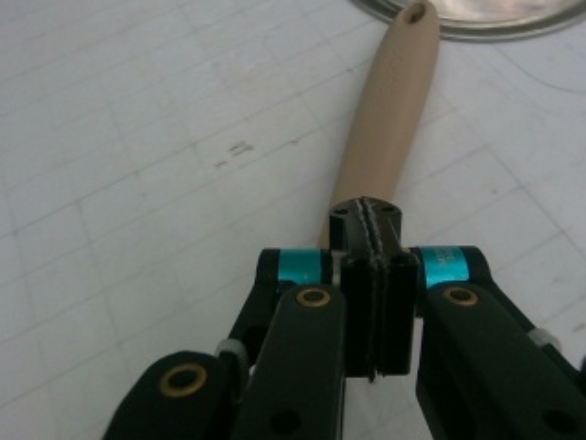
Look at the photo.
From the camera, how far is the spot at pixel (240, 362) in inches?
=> 2.6 inches.
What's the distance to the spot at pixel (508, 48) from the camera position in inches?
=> 6.2 inches.
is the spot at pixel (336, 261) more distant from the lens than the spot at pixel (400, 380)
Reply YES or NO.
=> NO.
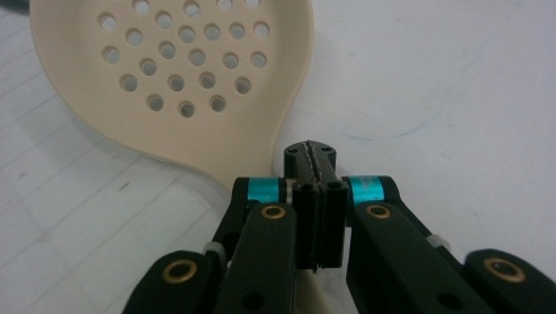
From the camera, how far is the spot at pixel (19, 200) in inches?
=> 4.4 inches.
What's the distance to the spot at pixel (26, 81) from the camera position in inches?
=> 5.5 inches.
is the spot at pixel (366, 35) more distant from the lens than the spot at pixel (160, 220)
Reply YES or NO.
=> YES.
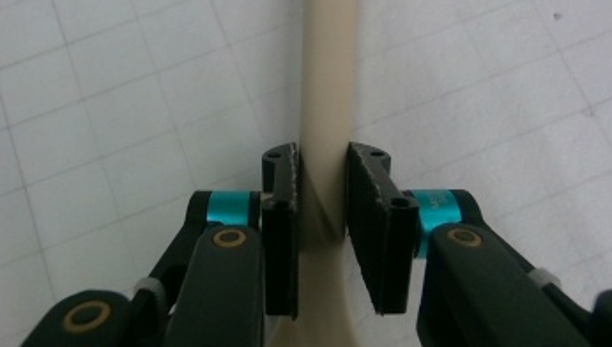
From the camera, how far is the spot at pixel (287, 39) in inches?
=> 4.7 inches.
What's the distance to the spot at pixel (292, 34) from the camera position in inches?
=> 4.7 inches.
